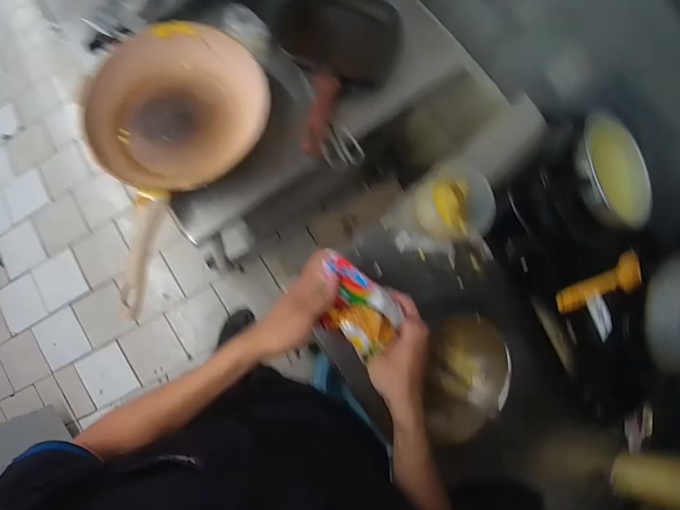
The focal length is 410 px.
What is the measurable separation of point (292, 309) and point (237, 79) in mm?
393

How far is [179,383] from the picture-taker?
39.5cm

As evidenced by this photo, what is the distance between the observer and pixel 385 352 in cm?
44.9

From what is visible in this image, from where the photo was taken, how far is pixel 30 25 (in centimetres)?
129.5

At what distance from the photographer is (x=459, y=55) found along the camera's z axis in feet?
3.06

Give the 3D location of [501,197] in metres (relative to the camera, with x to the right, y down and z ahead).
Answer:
(0.277, -0.087, 0.653)

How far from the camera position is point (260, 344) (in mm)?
418

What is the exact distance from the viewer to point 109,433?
36.1cm

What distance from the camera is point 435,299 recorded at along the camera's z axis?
2.246 feet

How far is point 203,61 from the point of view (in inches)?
24.36

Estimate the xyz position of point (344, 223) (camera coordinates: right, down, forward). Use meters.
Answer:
(0.011, -0.084, 1.132)

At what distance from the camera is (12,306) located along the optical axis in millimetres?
1129

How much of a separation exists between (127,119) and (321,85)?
34.6 cm

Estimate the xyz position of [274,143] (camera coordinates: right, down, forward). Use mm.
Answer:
(-105, -185, 666)

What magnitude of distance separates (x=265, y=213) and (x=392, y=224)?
0.73m
